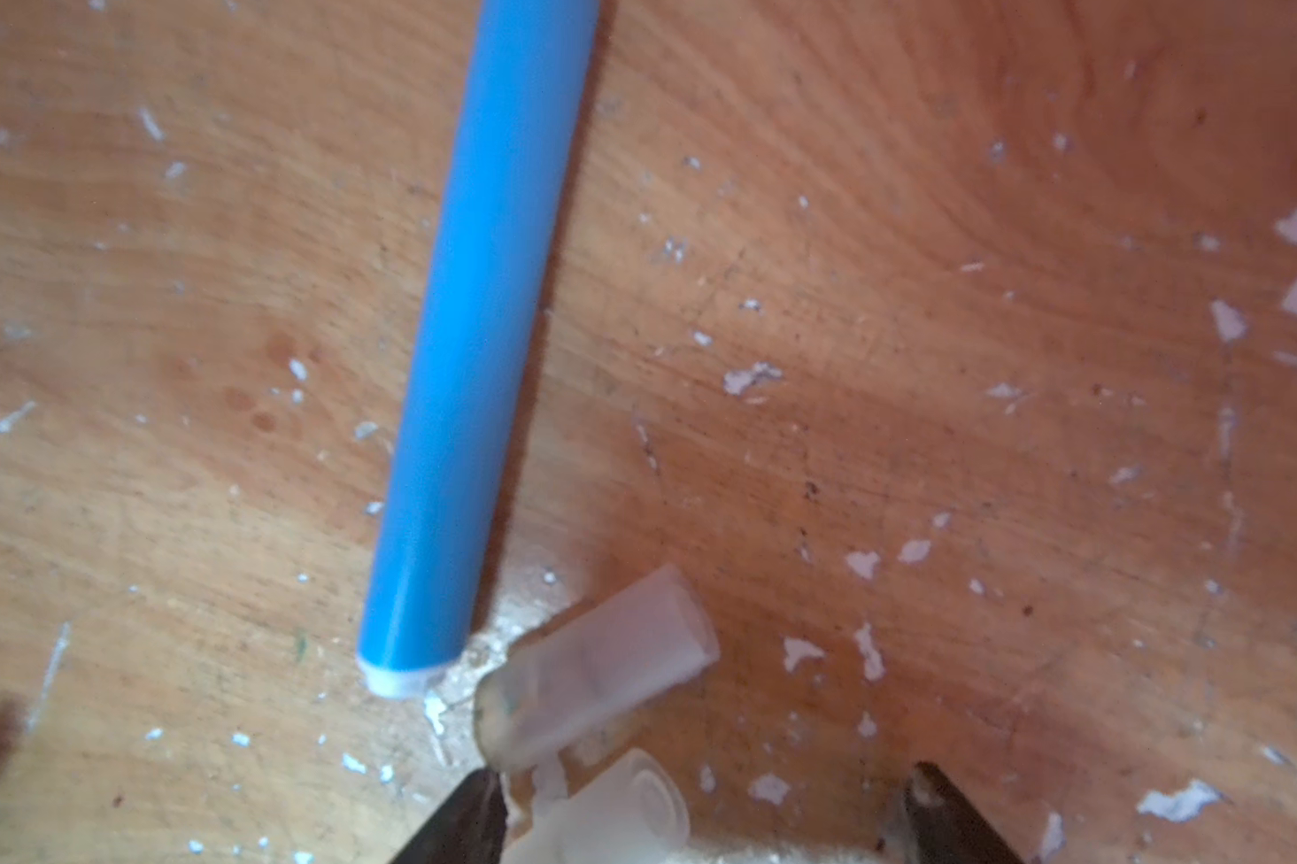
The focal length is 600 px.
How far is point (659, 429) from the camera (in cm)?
9.4
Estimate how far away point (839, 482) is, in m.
0.093
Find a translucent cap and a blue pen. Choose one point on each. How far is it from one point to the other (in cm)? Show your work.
Translucent cap: pixel (584, 670), depth ≈ 8.9 cm
Blue pen: pixel (525, 84), depth ≈ 7.9 cm
Offset in the image plane ≈ 7.6 cm
Depth offset = 8.9 − 7.9 = 1.0 cm
Distance = √(offset in the image plane² + depth offset²) = √(7.6² + 1.0²) = 7.7 cm
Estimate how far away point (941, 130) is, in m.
0.087
